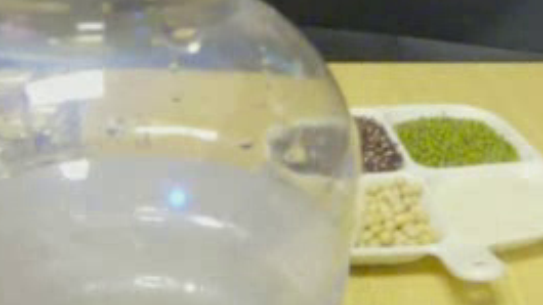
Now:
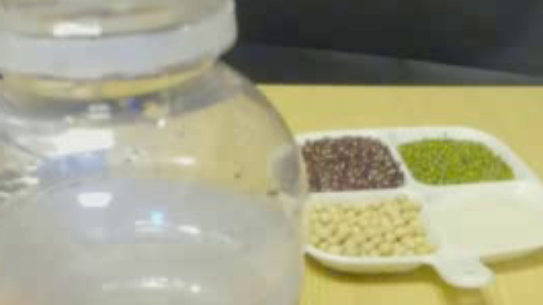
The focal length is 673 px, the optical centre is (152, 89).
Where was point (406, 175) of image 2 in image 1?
[405, 156]
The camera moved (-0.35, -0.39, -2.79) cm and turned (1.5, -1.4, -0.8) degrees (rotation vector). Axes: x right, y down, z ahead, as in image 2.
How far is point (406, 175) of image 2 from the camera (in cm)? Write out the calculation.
Same point in image 1: (405, 156)
Lens distortion: too large to triangulate
Depth by eye ≈ 35.1 cm
